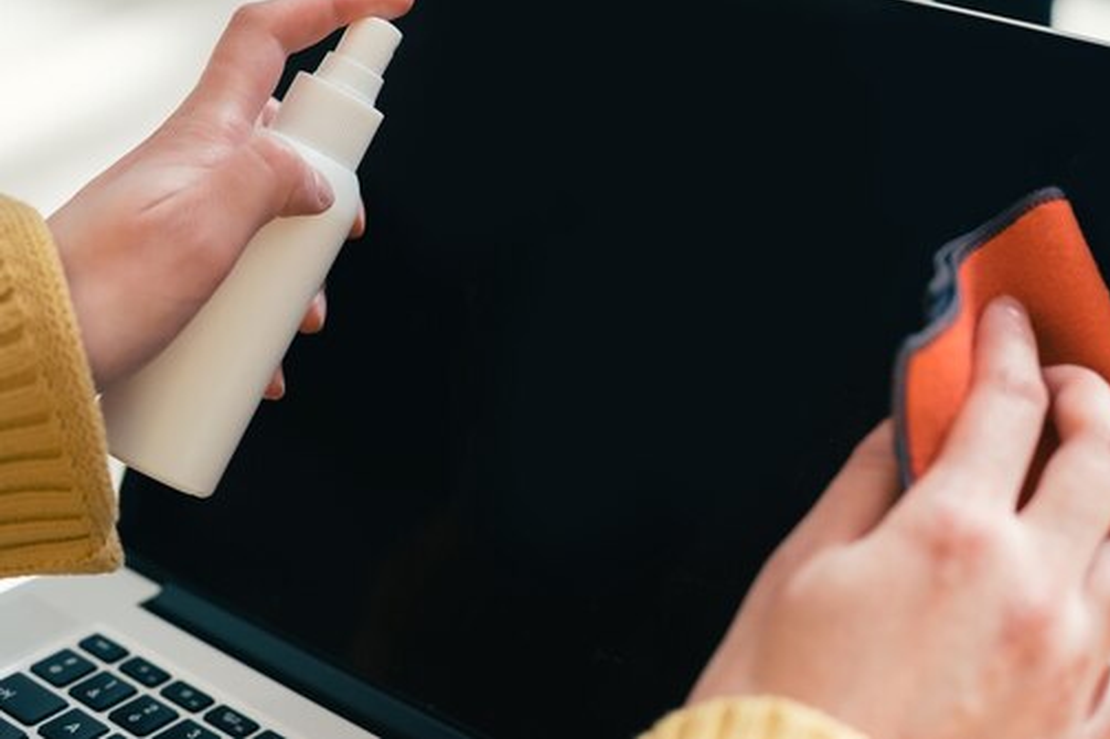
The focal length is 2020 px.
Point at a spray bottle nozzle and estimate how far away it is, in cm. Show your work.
Position in the image: (363, 58)
Opposite edges: (343, 87), (387, 23)
Span in pixels = √((387 - 343)² + (87 - 23)²) = 78 px
Physical span ≈ 2.3 cm
Distance = focal length · physical span / span in pixels = 2020 · 2.3 / 78 = 59.6 cm
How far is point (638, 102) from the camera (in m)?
0.639
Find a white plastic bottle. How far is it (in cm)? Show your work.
Position in the image: (261, 287)
Opposite edges: (155, 477), (393, 27)
Span in pixels = √((393 - 155)² + (477 - 27)²) = 509 px
Physical span ≈ 14.8 cm
Distance = focal length · physical span / span in pixels = 2020 · 14.8 / 509 = 58.7 cm
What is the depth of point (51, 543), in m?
0.575
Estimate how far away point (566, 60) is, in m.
0.652
